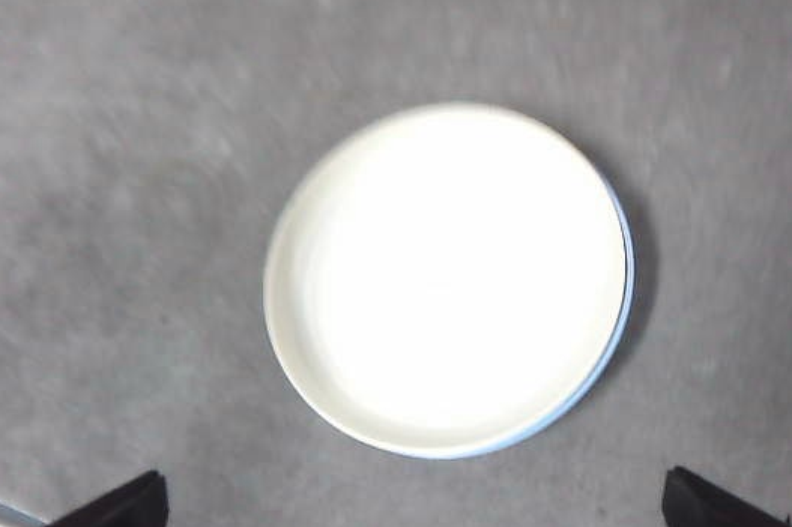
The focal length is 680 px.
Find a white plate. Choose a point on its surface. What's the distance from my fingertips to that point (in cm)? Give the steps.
Where the fingertips would meet: pixel (420, 490), depth ≈ 12.3 cm
White plate: pixel (448, 284), depth ≈ 40.2 cm
Ahead = object depth - fingertip depth = 40.2 - 12.3 = 27.9 cm
Right of the fingertips ≈ 1.9 cm
Down from the fingertips ≈ -5.6 cm
Straight-line distance = sqrt(ahead^2 + right^2 + down^2) = sqrt(27.9^2 + 1.9^2 + (-5.6)^2) = 28.5 cm
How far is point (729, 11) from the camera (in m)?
0.39
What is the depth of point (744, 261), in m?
0.35
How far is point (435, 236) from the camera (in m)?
0.41
